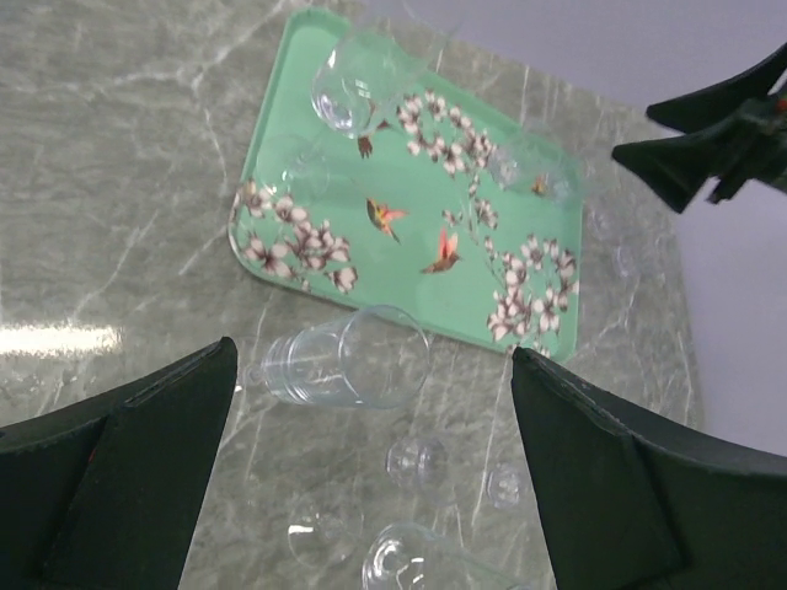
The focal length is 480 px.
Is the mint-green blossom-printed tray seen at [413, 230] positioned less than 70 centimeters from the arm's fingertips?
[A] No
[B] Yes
[B]
